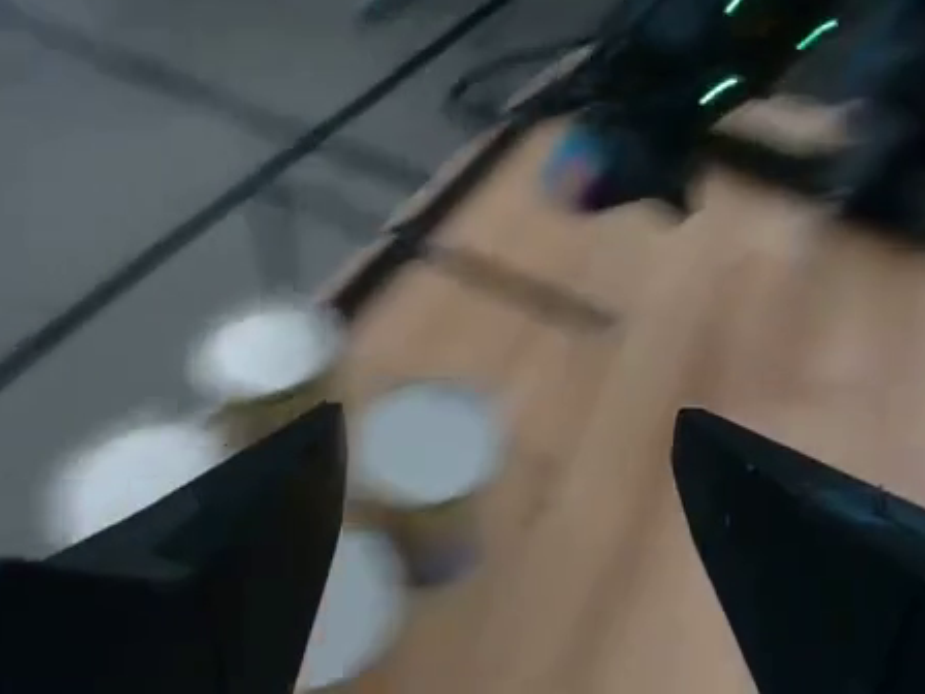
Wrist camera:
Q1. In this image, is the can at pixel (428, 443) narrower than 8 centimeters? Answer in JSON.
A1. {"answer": true}

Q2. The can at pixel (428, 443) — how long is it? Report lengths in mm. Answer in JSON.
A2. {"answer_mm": 103}

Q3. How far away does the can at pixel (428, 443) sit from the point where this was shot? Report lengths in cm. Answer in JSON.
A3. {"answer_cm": 31}

